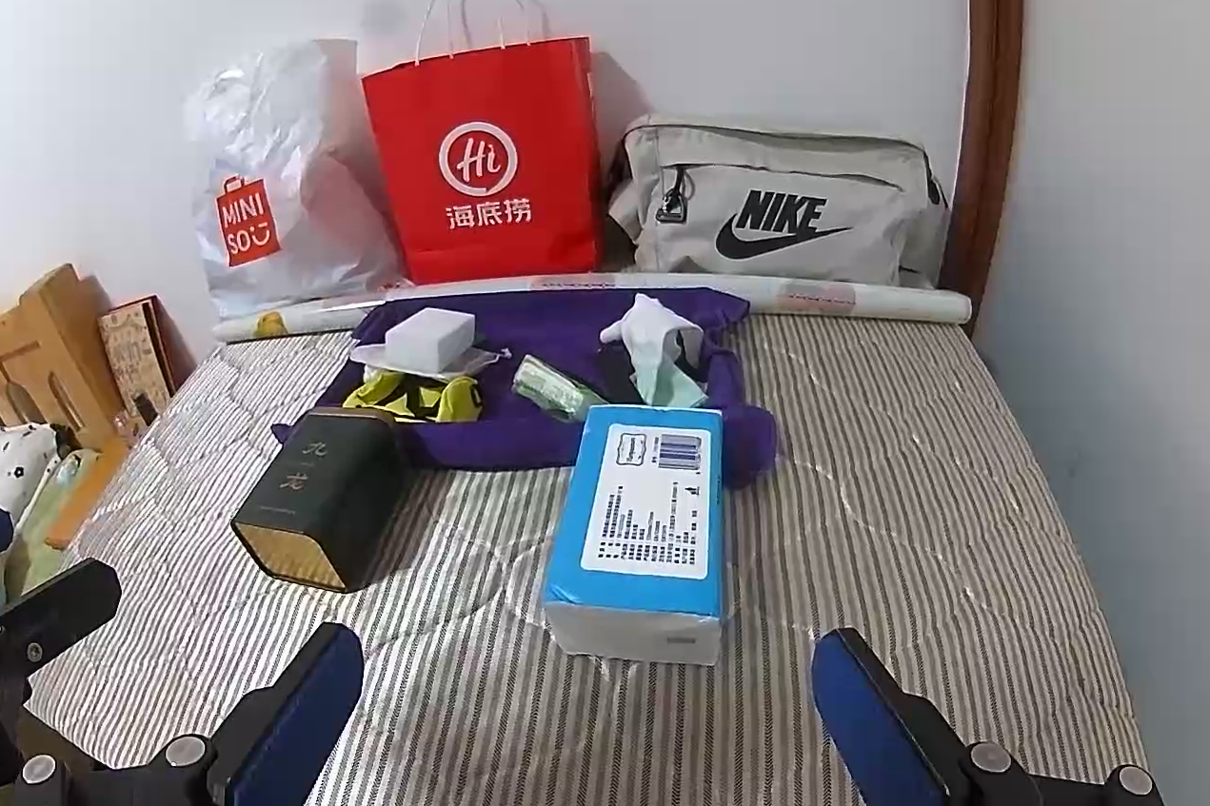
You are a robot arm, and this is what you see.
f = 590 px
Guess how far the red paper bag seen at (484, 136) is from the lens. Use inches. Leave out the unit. 20.9
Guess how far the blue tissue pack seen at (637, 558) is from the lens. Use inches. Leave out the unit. 11.6
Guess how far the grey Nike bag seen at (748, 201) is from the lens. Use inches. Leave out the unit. 20.9
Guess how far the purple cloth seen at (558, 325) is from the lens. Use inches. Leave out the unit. 22.1
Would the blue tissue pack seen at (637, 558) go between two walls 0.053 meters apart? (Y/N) N
